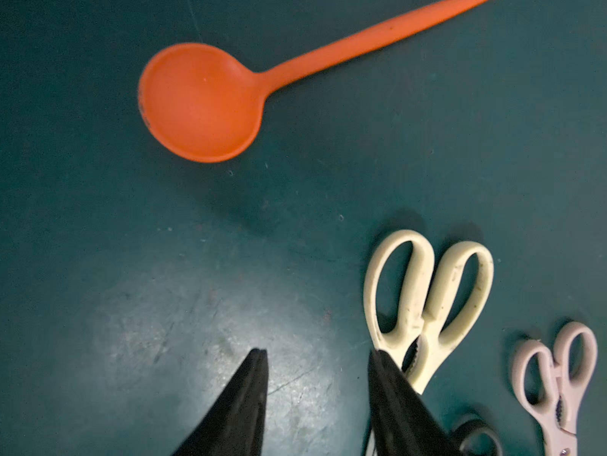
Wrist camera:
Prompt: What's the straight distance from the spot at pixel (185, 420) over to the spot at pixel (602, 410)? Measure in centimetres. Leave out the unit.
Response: 36.3

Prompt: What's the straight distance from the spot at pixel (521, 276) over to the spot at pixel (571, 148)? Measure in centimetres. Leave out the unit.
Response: 8.4

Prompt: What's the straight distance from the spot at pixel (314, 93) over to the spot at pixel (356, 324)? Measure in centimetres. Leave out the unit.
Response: 12.1

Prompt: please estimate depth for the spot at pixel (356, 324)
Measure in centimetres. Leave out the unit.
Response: 15.3

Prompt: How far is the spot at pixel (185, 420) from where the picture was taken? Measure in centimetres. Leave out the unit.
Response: 14.6

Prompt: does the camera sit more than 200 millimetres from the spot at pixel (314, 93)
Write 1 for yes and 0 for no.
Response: 0

